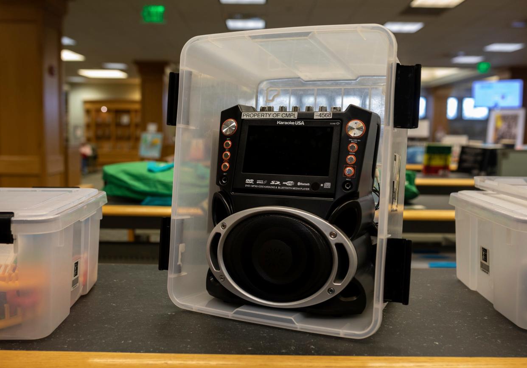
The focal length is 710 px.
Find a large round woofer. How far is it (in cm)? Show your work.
Location: (278, 257)
Edge pixels: (222, 245), (331, 269)
Size in the image = √((331 - 222)² + (269 - 245)²) = 112 px
True size ≈ 18.6 cm
Depth = focal length · true size / size in the image = 710 · 18.6 / 112 = 117.9 cm
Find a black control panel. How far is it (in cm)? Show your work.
Location: (297, 152)
Edge pixels: (218, 152), (376, 149)
Size in the image = √((376 - 218)² + (152 - 149)²) = 158 px
True size ≈ 27.4 cm
Depth = focal length · true size / size in the image = 710 · 27.4 / 158 = 123.1 cm
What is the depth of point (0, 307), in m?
1.156
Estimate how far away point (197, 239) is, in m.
1.362
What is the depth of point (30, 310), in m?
1.158
